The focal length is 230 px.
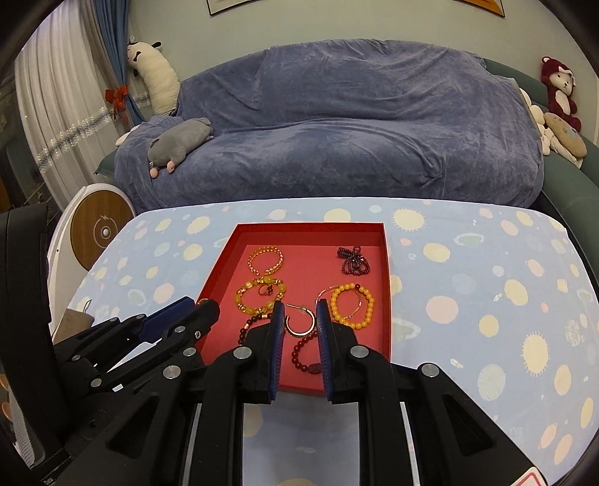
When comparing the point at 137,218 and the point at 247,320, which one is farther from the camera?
the point at 137,218

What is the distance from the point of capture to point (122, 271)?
1.428 feet

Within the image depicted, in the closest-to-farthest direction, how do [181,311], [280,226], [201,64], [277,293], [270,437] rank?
[181,311] → [270,437] → [277,293] → [280,226] → [201,64]

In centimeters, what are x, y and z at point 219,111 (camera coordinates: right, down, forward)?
(-52.2, -89.7, 122.7)

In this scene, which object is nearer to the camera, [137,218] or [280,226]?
[280,226]

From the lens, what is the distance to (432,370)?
2.50 inches

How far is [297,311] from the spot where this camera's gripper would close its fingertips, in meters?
0.18

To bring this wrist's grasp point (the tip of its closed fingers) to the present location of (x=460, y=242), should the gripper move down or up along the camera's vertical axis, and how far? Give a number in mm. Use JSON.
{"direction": "up", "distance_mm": 52}

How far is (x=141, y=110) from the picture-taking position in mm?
1283

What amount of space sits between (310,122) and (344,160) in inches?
15.86

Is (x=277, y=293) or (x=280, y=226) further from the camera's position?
(x=280, y=226)

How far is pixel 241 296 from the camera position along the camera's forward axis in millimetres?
334

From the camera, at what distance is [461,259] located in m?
0.31

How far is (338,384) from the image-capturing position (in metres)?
0.07

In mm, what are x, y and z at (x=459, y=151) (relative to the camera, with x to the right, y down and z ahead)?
(619, -390, 690)

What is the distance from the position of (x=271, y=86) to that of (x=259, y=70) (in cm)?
18.7

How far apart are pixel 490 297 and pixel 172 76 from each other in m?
2.12

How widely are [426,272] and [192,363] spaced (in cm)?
32.5

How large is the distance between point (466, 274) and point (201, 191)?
102.8 centimetres

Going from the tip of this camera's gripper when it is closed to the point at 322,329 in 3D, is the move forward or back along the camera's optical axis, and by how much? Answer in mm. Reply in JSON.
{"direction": "back", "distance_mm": 33}

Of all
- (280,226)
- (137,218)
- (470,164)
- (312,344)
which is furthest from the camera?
(470,164)

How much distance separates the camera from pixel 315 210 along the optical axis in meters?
0.46

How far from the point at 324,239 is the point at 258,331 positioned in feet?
0.94

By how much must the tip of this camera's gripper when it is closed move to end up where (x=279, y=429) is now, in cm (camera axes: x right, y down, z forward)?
(-2.5, 15.7, 6.8)

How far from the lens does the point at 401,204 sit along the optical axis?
0.43 m

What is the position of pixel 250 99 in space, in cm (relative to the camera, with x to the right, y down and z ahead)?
(-29.7, -90.3, 114.1)

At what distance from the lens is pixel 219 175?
36.33 inches
